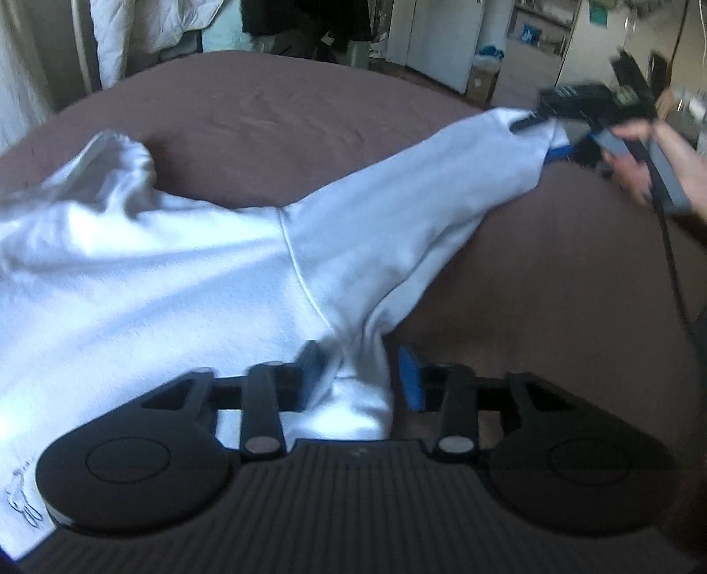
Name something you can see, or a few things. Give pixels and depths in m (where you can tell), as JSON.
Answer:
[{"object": "black cable", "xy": [674, 274]}, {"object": "brown bed", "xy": [287, 115]}, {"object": "white door", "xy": [446, 35]}, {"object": "white garment", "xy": [176, 282], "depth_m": 0.163}]

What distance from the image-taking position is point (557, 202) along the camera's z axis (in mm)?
281

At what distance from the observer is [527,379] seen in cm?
8.9

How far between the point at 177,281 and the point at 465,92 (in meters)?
2.69

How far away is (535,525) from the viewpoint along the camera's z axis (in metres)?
0.04

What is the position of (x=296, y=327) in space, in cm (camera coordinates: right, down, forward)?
(-3.1, 1.8, 15.6)

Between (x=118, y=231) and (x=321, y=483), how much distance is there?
204mm

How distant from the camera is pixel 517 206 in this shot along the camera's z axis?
263 mm

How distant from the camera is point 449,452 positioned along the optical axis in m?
0.06

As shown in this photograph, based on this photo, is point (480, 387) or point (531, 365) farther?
point (531, 365)

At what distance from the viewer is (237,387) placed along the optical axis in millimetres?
91

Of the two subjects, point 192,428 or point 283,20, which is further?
point 283,20

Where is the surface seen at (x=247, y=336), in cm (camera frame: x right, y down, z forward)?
(-5.4, 2.2, 15.2)

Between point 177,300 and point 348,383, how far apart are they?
0.328 ft

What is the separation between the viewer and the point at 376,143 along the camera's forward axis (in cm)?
29.7

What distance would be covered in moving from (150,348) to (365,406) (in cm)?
11.1

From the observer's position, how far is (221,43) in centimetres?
72.3

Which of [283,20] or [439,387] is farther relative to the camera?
[283,20]
